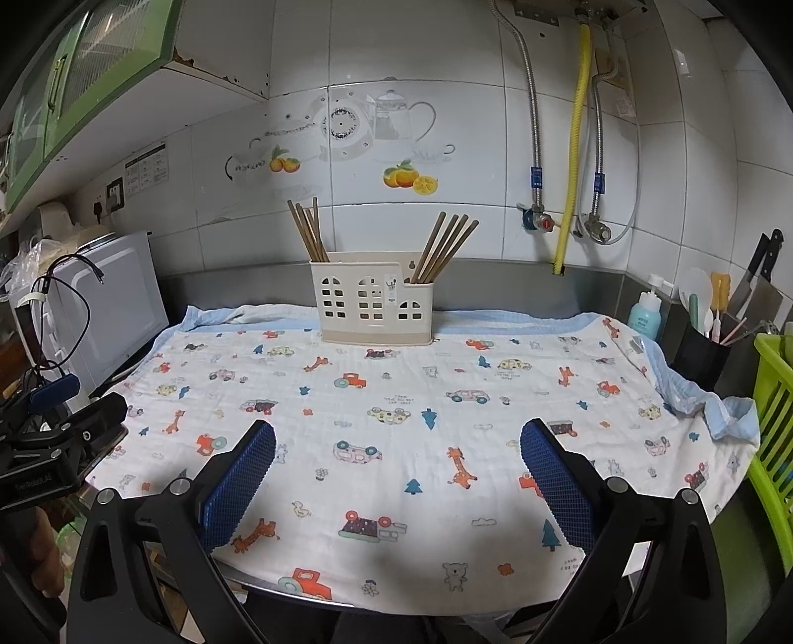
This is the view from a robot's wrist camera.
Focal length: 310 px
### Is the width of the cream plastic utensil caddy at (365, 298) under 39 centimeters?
Yes

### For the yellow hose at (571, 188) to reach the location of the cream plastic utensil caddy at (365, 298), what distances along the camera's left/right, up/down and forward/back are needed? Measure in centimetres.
38.0 to the left, 22.2 down, 0.9 forward

